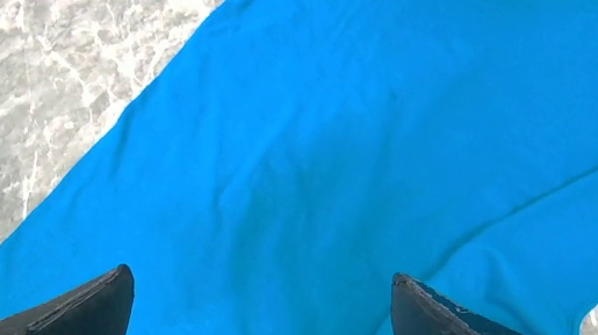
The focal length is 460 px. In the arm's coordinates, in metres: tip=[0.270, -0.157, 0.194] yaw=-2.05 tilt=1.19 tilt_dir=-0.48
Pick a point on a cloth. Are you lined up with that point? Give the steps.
Cloth: pixel (427, 114)
Going straight down, the gripper lands at: (270, 330)
Offset right in the picture ≈ 0.124 m
Offset up in the picture ≈ 0.169 m
Picture right, in the arm's axes = (cos(yaw), sin(yaw)) = (cos(-2.05), sin(-2.05)) = (-0.461, -0.887)
Picture up, in the arm's axes = (-sin(yaw), cos(yaw)) = (0.887, -0.461)
Move = offset right × picture right + offset up × picture up = 0.124 × (-0.461, -0.887) + 0.169 × (0.887, -0.461) = (0.093, -0.188) m
Target = tip + move = (0.270, -0.157) + (0.093, -0.188) = (0.363, -0.345) m
Length of the move = √(0.093² + (-0.188)²) = 0.210 m
Lined up (within 0.02 m)? 0.210 ≥ 0.02, so no
